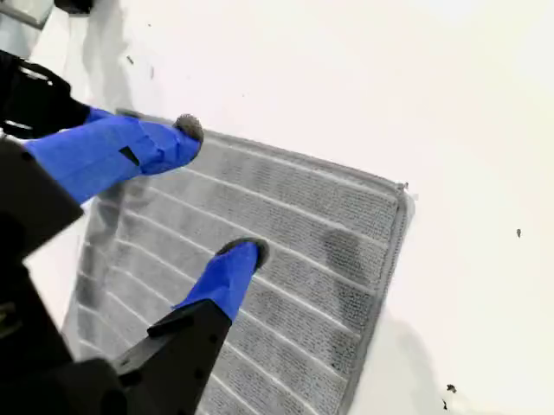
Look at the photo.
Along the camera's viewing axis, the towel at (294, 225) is 241 millimeters out.
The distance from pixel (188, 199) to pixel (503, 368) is 227 millimeters.
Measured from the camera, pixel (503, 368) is 168 millimeters away.
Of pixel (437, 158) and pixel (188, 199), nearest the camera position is pixel (437, 158).
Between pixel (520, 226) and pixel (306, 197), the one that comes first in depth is pixel (520, 226).
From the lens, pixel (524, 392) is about 162 millimeters away.
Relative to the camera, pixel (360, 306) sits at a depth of 208 millimeters.
